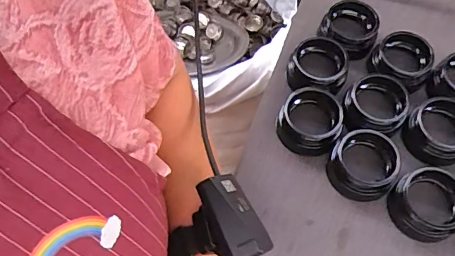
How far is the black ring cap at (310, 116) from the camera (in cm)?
44.1
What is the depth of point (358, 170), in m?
0.412
